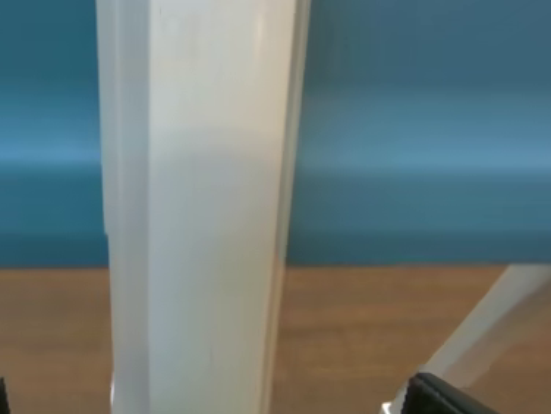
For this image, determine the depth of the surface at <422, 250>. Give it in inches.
3.9 inches

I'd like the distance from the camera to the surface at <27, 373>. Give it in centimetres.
30.1 centimetres

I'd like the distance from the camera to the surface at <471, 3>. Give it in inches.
3.4 inches

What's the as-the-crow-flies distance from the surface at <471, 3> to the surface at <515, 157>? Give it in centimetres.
2.9 centimetres

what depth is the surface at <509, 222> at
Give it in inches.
4.0 inches

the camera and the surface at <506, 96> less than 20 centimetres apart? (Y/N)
Y

